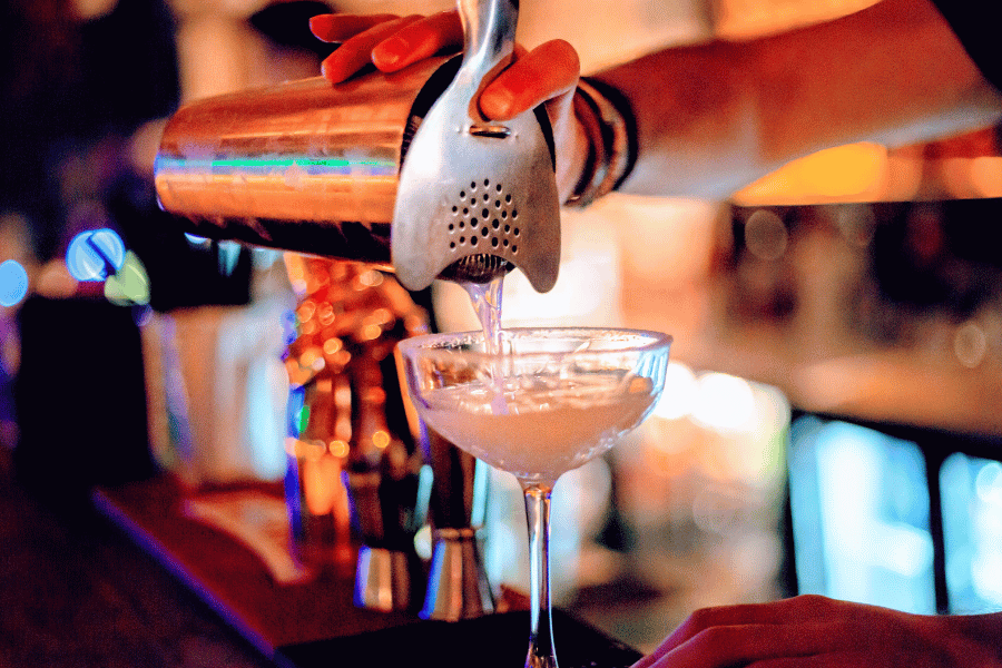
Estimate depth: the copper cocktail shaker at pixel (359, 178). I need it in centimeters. approx. 52.9 centimeters
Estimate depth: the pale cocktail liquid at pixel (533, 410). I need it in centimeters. approx. 51.8 centimeters
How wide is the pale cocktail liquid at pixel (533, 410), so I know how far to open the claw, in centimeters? approx. 7.8 centimeters
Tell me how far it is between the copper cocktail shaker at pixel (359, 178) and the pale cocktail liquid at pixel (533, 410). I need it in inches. approx. 4.3 inches
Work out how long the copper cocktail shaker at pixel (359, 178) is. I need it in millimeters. approx. 151 millimeters
